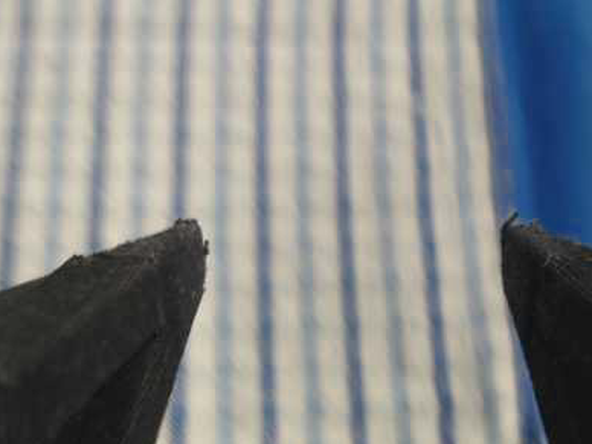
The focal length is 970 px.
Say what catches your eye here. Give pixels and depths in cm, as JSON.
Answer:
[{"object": "towel", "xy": [257, 156], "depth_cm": 32.4}]

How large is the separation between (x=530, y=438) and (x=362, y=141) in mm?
111

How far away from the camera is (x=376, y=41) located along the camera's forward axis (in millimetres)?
344

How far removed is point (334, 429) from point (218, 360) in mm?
40

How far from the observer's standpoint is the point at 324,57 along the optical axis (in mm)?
340

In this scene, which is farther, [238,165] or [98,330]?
[238,165]

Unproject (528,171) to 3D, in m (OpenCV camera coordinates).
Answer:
(0.079, -0.017, 0.328)

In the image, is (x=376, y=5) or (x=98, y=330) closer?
(x=98, y=330)

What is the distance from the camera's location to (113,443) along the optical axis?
0.418 feet

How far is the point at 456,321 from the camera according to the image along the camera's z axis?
0.30 m

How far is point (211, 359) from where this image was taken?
0.29 metres

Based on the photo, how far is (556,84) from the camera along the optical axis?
0.34 metres

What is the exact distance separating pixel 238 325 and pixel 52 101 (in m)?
0.10

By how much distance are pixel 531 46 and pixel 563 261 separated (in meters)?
0.24

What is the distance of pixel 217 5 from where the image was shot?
34.5 centimetres

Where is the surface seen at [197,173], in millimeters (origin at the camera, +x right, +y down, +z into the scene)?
(-32, -16, 320)

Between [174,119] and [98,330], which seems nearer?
[98,330]

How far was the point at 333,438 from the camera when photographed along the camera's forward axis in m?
0.29
